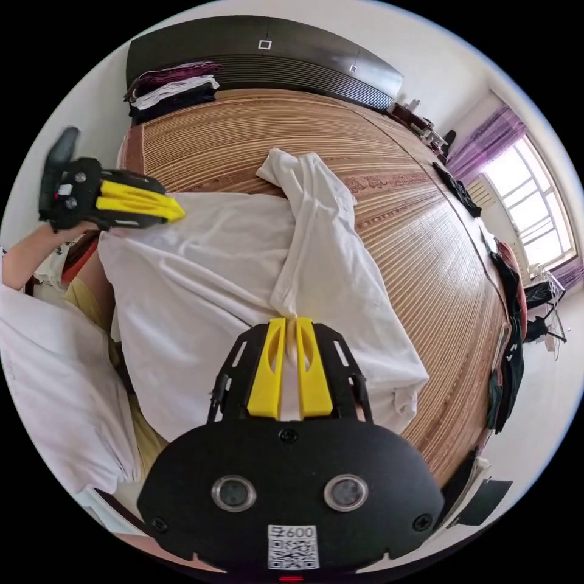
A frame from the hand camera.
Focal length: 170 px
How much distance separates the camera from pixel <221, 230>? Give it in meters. 0.233 meters
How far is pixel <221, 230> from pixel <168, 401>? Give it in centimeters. 25.6 centimeters
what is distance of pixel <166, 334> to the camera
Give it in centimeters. 18.8 centimeters
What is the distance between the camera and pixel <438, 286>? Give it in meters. 0.340 meters
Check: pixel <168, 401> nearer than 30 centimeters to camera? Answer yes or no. yes
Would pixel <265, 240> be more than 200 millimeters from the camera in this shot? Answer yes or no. yes
